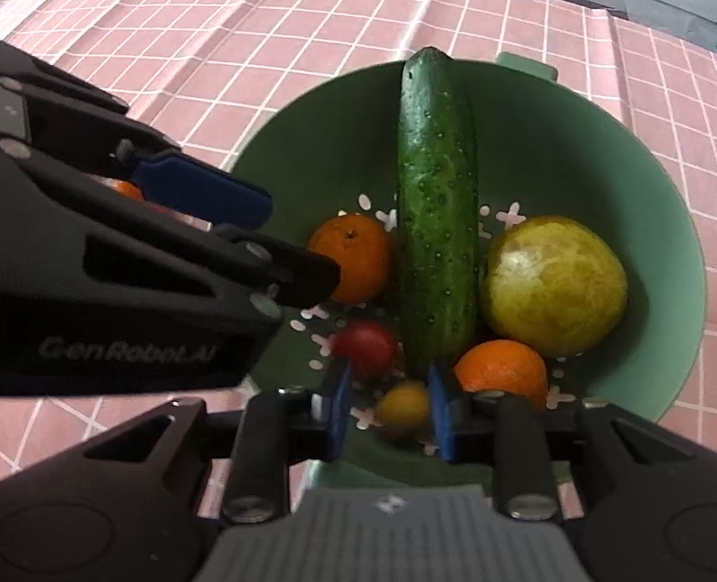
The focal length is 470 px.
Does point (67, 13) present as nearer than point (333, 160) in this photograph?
No

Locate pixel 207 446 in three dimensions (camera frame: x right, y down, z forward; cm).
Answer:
(-2.9, 3.0, 8.6)

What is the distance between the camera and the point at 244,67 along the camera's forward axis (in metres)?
0.34

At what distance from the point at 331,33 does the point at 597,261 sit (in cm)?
29.7

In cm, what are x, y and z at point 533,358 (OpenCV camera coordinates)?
(7.0, 2.8, 18.3)

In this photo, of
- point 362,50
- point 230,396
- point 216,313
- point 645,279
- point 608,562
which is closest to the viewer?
point 608,562

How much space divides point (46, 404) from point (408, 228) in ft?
0.71

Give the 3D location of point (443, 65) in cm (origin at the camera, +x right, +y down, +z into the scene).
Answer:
(3.7, -9.9, 19.4)

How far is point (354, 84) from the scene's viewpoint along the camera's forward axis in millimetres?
212

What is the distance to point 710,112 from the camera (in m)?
0.31

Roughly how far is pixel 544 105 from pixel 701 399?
0.18 meters

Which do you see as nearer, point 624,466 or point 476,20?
point 624,466

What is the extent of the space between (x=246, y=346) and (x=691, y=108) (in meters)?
0.41

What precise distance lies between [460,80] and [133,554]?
209mm

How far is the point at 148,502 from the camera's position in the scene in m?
0.06

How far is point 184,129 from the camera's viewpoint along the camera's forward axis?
0.31 m

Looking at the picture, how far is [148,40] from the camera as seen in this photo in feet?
1.24

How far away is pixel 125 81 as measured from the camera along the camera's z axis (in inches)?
13.66

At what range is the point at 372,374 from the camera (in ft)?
0.67

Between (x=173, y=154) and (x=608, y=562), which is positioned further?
(x=173, y=154)

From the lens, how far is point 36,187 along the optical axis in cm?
6.4

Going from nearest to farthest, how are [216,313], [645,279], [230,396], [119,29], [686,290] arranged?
[216,313] < [686,290] < [645,279] < [230,396] < [119,29]

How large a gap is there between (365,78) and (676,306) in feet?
0.56
